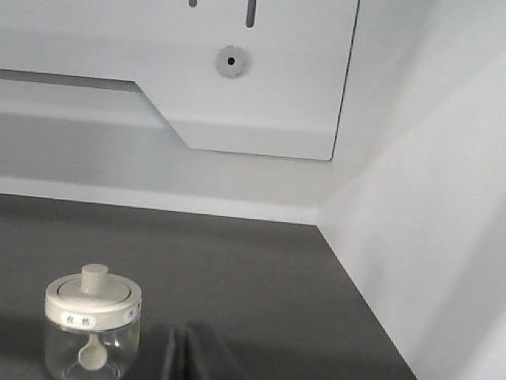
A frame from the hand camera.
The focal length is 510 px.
the jar lateral displacement ... Left: 6.7 cm.
fingertips to the jar along approach axis ... 25.7 cm.
